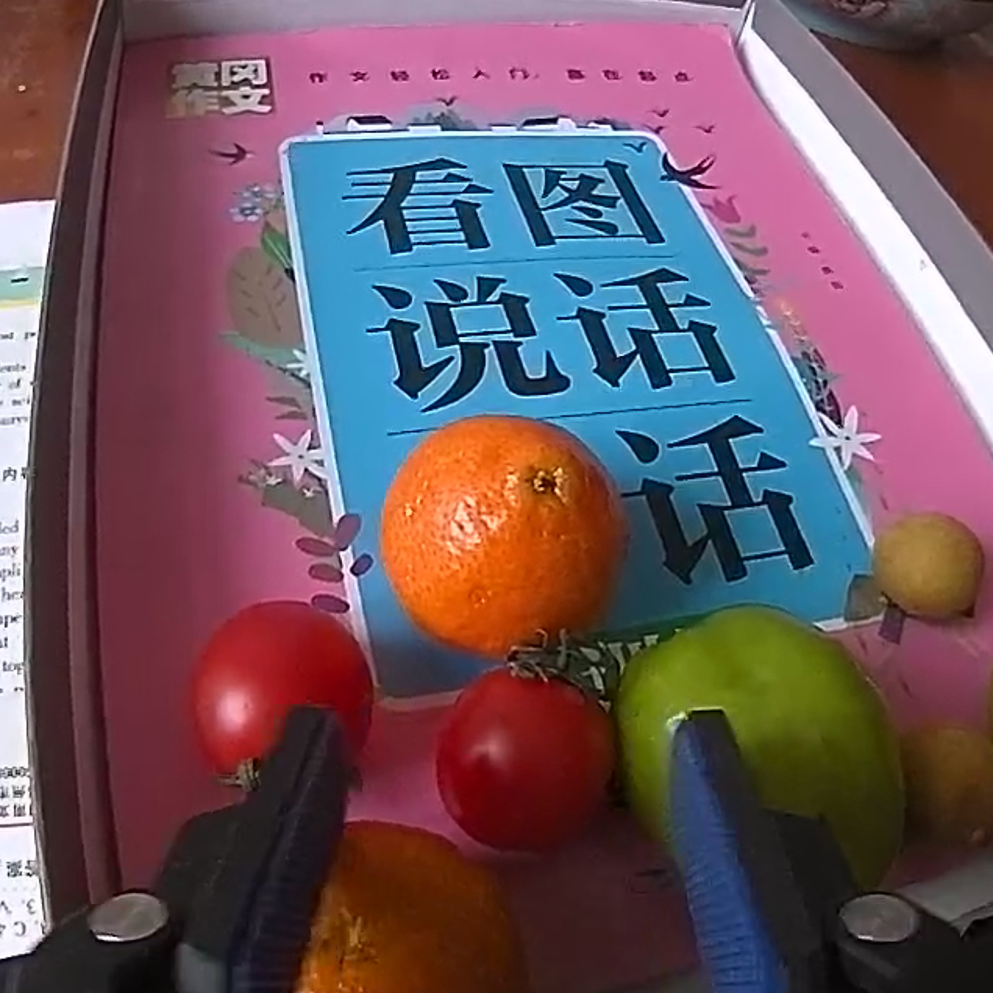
Distance of the large green fruit at [809, 717] from the lens?
A: 13.6 centimeters B: 9.3 centimeters C: 6.4 centimeters D: 4.4 centimeters
=> A
I want to know how far the glossy red tomato at [522, 759] is from the camera.
A: 7.5 centimeters B: 25.5 centimeters C: 47.2 centimeters D: 13.8 centimeters
=> D
To pick up the glossy red tomato at [522, 759], how wide is it across?
A: 1.4 centimeters B: 0.7 centimeters C: 2.7 centimeters
=> C
